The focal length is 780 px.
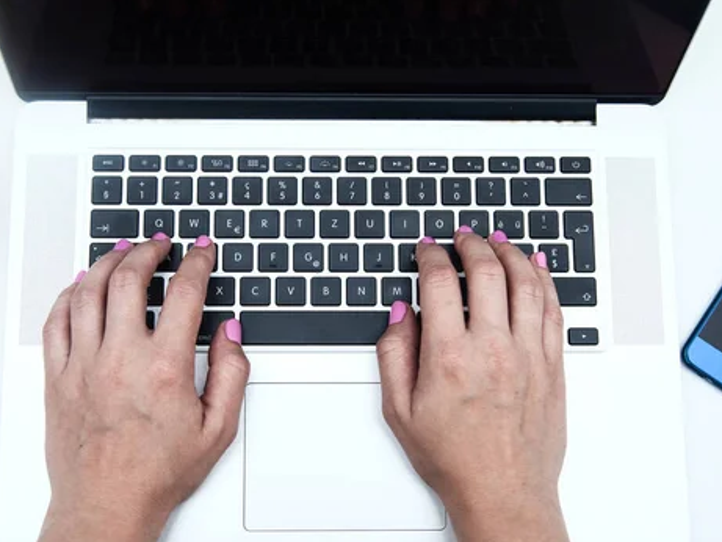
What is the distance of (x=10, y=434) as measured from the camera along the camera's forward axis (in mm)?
600

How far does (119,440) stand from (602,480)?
376mm

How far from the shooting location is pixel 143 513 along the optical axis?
0.57 m

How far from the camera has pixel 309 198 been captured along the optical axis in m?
0.63

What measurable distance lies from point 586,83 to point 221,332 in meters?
0.35

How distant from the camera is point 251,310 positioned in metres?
0.61

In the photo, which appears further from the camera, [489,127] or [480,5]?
[489,127]

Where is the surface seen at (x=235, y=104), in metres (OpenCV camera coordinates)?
(-0.10, -0.14, 0.64)

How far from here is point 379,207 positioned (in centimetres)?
63

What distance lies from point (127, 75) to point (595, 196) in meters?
0.39

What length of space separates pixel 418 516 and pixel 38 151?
16.6 inches

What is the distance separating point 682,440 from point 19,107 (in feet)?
2.00

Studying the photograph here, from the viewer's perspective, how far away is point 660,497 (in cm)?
62

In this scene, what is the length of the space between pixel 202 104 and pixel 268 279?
16cm

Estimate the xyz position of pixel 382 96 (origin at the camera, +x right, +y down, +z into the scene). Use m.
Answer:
(0.02, -0.14, 0.63)

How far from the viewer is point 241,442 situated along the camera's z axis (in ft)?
1.99

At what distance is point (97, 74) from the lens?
1.99ft

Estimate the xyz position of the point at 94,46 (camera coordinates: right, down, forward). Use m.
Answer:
(-0.20, -0.17, 0.58)

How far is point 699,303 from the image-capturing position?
678 millimetres
